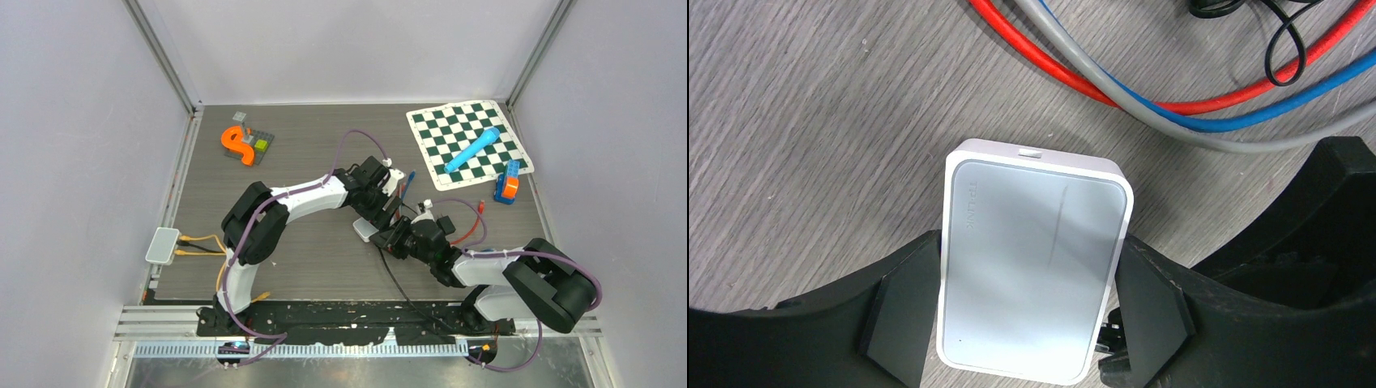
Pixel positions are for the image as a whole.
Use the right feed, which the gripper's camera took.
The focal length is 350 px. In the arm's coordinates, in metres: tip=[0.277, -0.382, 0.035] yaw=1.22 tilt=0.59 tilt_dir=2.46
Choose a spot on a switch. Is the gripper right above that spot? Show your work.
Switch: at (1033, 267)
Spot straight below the gripper: (1024, 237)
Gap right in the image ≈ 0.001 m
Gap up in the image ≈ -0.007 m
Image right, in the arm's axes = (cos(yaw), sin(yaw)) = (cos(1.22), sin(1.22)) = (0.344, 0.939)
Image up, in the arm's axes = (-sin(yaw), cos(yaw)) = (-0.939, 0.344)
Move = gap right × image right + gap up × image up = 0.001 × (0.344, 0.939) + (-0.007) × (-0.939, 0.344) = (0.007, -0.001) m
Goal = tip + move = (0.277, -0.382) + (0.007, -0.001) = (0.284, -0.383) m
Distance to move = √(0.007² + (-0.001)²) = 0.007 m
Lined up (within 0.02 m)? 0.007 < 0.02, so yes
